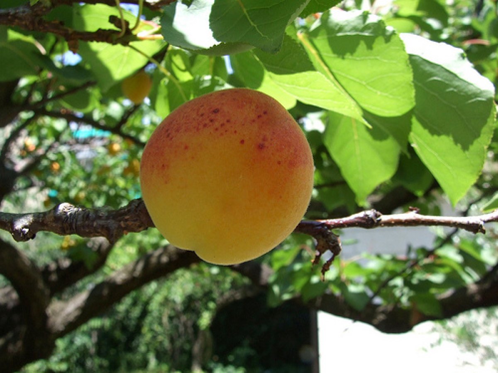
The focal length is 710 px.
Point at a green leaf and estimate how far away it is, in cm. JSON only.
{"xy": [365, 61], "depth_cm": 24.2}
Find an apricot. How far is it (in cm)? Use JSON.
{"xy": [226, 175], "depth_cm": 19.1}
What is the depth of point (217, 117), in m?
0.199
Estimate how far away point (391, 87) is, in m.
0.236
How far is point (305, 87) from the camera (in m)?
0.223
